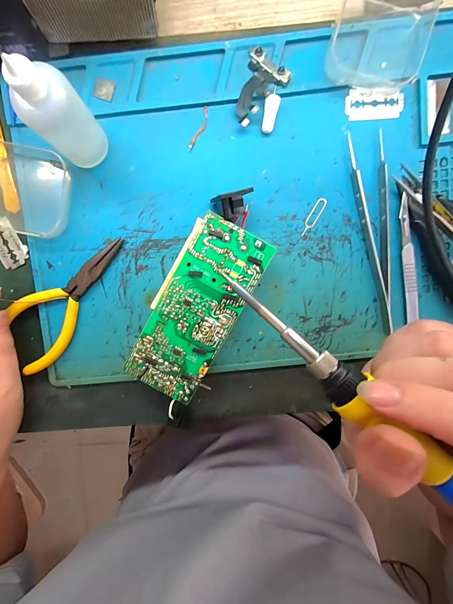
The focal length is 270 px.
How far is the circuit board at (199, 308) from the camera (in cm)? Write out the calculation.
Endpoints: (240, 228), (152, 388)
Physical size ≈ 14.1 cm
Apparent size = √((240 − 152)² + (388 − 228)²) = 183 px
Depth = focal length × physical size / apparent size = 270 × 14.1 / 183 = 20.8 cm
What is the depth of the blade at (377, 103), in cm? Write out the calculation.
Endpoints: (344, 105), (404, 105)
Physical size ≈ 4.4 cm
Apparent size = 404 − 344 = 60 px
Depth = focal length × physical size / apparent size = 270 × 4.4 / 60 = 19.8 cm
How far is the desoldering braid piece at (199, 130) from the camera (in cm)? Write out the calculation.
Endpoints: (207, 107), (190, 151)
Physical size ≈ 3.6 cm
Apparent size = √((207 − 190)² + (151 − 107)²) = 47 px
Depth = focal length × physical size / apparent size = 270 × 3.6 / 47 = 20.7 cm
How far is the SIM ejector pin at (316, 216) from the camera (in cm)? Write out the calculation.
Endpoints: (325, 198), (300, 237)
Physical size ≈ 3.6 cm
Apparent size = √((325 − 300)² + (237 − 198)²) = 46 px
Depth = focal length × physical size / apparent size = 270 × 3.6 / 46 = 21.1 cm
